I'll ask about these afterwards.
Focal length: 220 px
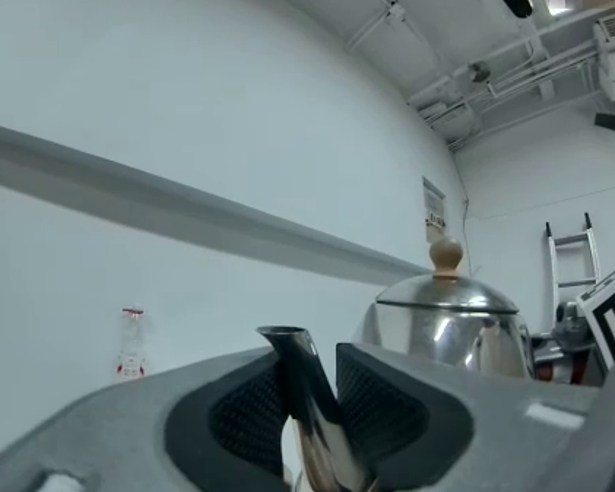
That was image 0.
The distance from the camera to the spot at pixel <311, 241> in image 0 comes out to 1095 mm.
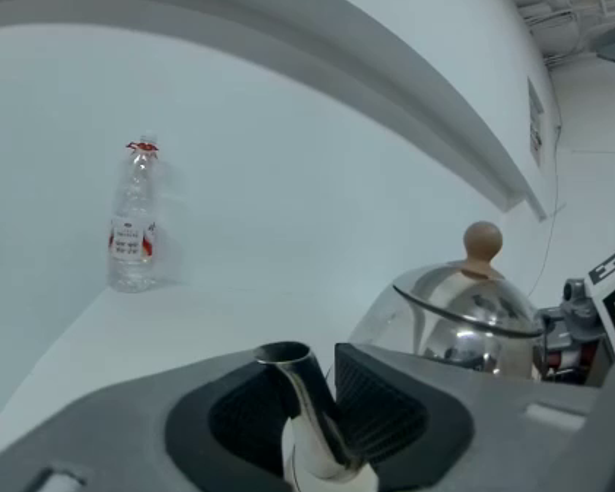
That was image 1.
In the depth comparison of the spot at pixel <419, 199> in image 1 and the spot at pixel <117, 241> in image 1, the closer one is the spot at pixel <117, 241> in image 1.
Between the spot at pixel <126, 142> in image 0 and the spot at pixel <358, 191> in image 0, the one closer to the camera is the spot at pixel <126, 142> in image 0.
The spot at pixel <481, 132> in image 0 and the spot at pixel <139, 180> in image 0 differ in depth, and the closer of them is the spot at pixel <139, 180> in image 0.
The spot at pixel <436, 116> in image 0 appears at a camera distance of 1892 mm.
